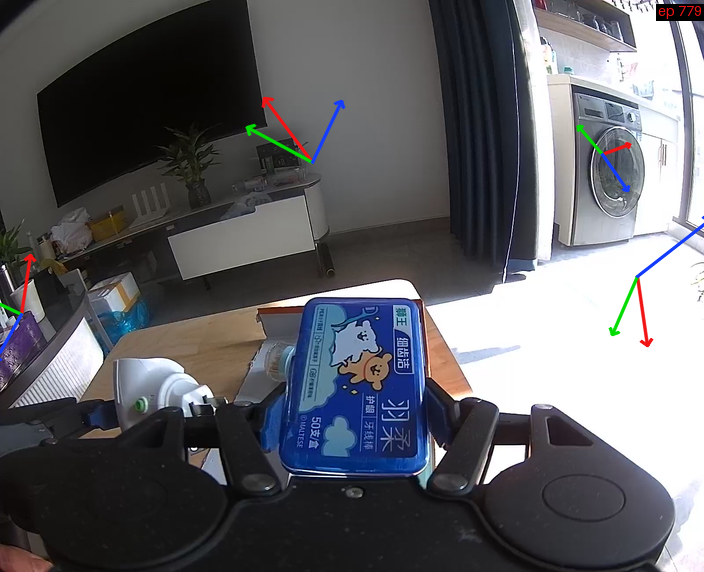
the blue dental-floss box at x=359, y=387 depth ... 11.9 cm
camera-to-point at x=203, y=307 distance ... 146.1 cm
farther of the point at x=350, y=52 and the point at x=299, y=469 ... The point at x=350, y=52
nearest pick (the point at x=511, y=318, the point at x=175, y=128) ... The point at x=511, y=318
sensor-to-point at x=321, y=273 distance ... 153.2 cm
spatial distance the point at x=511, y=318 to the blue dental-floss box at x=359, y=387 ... 110.1 cm
